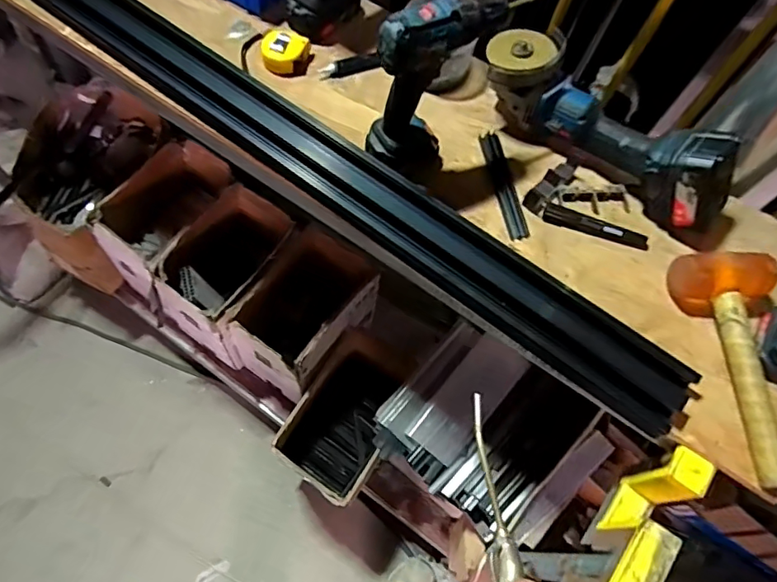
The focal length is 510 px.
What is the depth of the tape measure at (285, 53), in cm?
78.3
